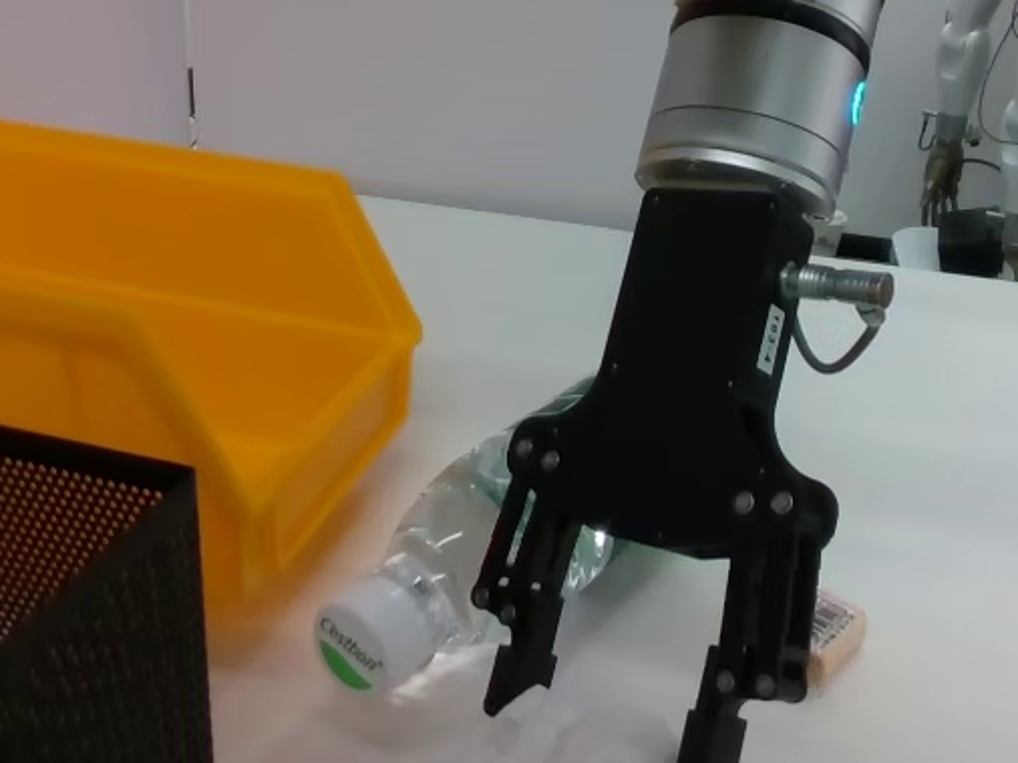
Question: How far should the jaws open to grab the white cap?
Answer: 3.2 centimeters, roughly.

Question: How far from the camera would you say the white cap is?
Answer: Maybe 34.3 centimeters.

